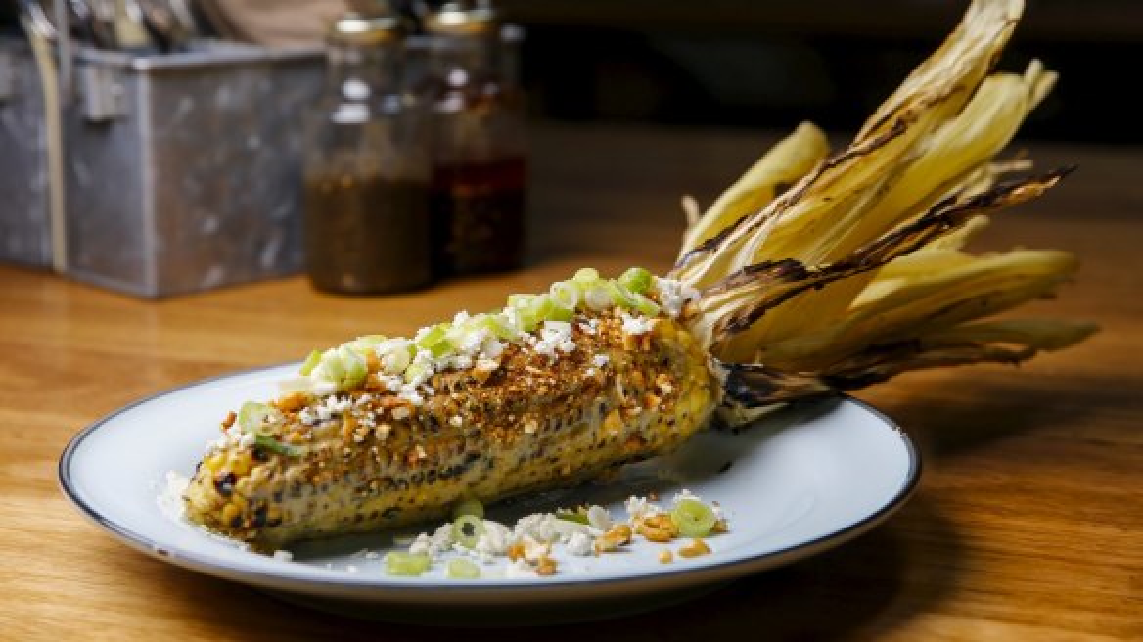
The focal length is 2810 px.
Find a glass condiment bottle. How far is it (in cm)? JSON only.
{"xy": [366, 167], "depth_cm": 131.1}
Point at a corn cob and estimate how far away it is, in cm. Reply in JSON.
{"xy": [457, 429], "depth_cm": 91.6}
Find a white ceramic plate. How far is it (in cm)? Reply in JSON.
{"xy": [734, 470], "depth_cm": 98.7}
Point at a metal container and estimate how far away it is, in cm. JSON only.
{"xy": [186, 167], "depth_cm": 131.0}
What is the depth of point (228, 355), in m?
1.20
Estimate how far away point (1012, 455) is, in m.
1.07
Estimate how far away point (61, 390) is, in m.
1.14
